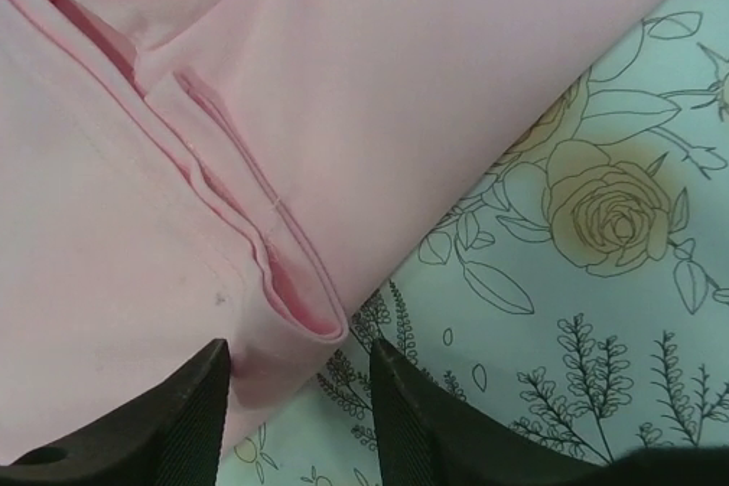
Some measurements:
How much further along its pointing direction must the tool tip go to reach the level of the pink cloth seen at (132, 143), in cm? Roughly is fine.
7 cm
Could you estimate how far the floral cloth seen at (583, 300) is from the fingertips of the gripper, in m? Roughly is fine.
0.07 m
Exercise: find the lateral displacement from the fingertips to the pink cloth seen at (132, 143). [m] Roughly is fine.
left by 0.05 m
